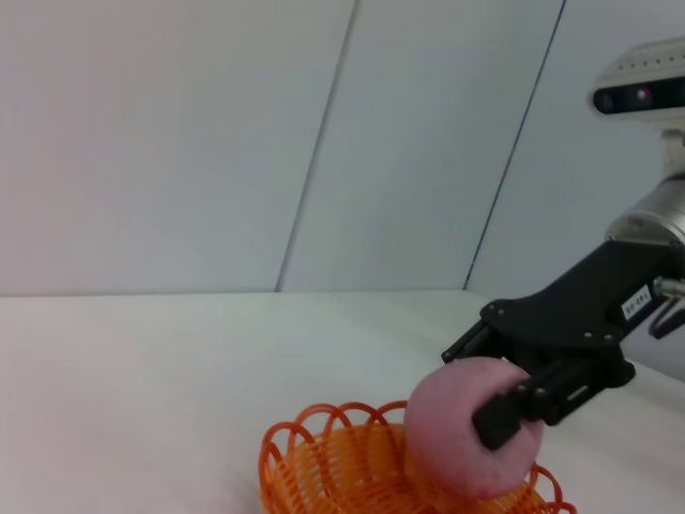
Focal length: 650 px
- For this photo, is pixel (18, 449) or pixel (466, 34) closer to the camera? Answer in a sentence.
- I'd say pixel (18, 449).
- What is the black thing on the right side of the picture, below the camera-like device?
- A robot gripper
- What's the depth to the basket @ (343, 471)? Answer in a sentence.
- It's about 0.317 metres away.
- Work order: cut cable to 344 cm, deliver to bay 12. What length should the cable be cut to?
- 344 cm
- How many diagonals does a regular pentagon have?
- A regular pentagon has five diagonals.
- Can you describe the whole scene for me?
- A black robot gripper reaches in from the right and holds a round pink object over an orange woven basket. The basket sits on a plain white surface with pale panels behind it. A white device with a dark front is visible at the upper right.
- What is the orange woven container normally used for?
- Holding or carrying things
